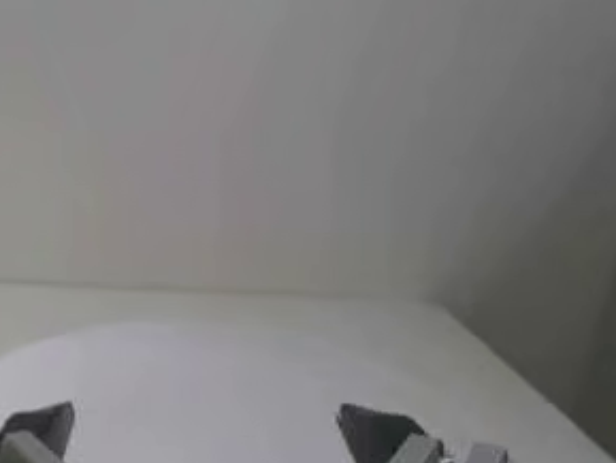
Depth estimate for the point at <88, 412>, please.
about 42.1 centimeters
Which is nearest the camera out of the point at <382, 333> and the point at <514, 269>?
the point at <382, 333>
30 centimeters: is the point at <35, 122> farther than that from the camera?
yes
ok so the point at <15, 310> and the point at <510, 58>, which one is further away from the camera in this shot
the point at <510, 58>
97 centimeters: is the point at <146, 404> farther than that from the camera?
no
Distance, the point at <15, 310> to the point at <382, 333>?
about 32.7 centimeters
